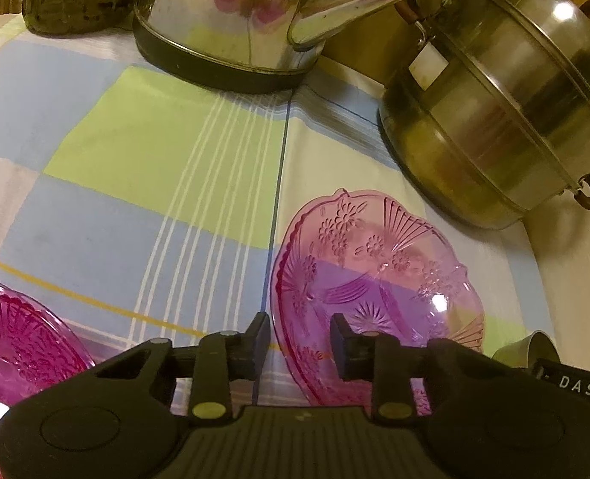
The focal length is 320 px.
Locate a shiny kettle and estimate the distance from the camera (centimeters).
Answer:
(242, 27), 23.4 centimeters

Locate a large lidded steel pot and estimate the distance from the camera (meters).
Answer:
(507,113), 0.226 meters

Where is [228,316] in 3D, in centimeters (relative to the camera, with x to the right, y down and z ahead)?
(-4.0, 4.6, 18.5)

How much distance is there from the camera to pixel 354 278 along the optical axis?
23.8 cm

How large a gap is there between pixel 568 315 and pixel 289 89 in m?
0.523

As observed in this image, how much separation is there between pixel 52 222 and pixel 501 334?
1.390 ft

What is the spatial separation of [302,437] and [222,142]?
0.239m

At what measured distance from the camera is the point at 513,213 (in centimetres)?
30.9

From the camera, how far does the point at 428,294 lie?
0.246m

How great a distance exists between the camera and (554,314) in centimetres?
37.6

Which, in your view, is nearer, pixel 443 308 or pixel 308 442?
pixel 308 442

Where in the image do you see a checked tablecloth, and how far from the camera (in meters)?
(149, 151), 0.215 meters

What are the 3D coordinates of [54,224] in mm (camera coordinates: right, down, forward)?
(-151, -9, 157)

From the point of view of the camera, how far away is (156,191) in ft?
0.667

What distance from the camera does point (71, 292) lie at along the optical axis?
0.147 meters

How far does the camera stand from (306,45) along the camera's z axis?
0.840ft

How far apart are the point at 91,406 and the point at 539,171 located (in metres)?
0.371

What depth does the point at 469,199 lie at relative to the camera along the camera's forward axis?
30.3 centimetres

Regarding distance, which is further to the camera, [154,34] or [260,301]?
[154,34]

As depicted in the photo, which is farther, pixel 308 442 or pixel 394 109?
pixel 394 109
